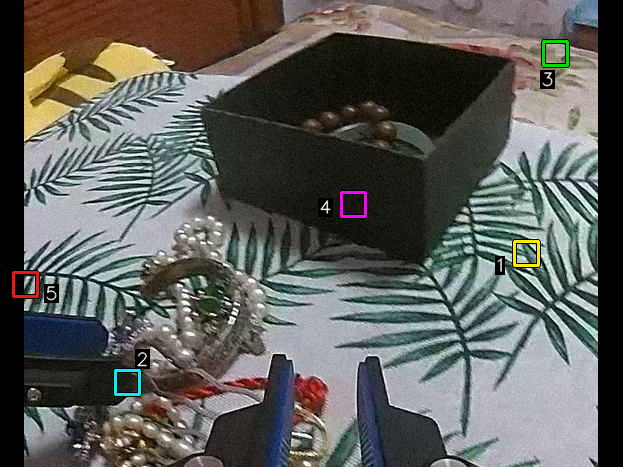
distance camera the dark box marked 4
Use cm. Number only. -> 22.6
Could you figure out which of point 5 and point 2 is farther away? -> point 5
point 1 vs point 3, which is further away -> point 3
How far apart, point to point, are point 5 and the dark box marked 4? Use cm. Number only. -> 18.7
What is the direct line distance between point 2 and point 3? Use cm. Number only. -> 128.8
